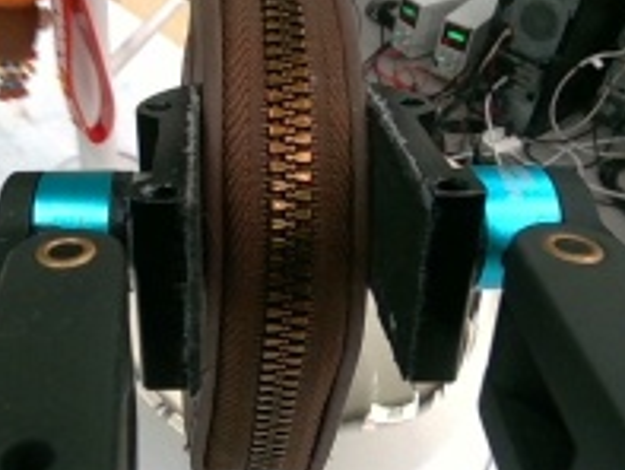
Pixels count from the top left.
Estimate the camera's range to the pouch located at column 274, row 198.
(a) 5.9 centimeters
(b) 9.6 centimeters
(c) 15.6 centimeters
=> b
Distance from the pouch located at column 274, row 198 to the keychain located at column 14, row 1?
(a) 22.2 centimeters
(b) 40.0 centimeters
=> a
Of the two, the keychain located at column 14, row 1 and the spot at column 322, row 261, which one is farther back?
(a) the keychain located at column 14, row 1
(b) the spot at column 322, row 261
=> a
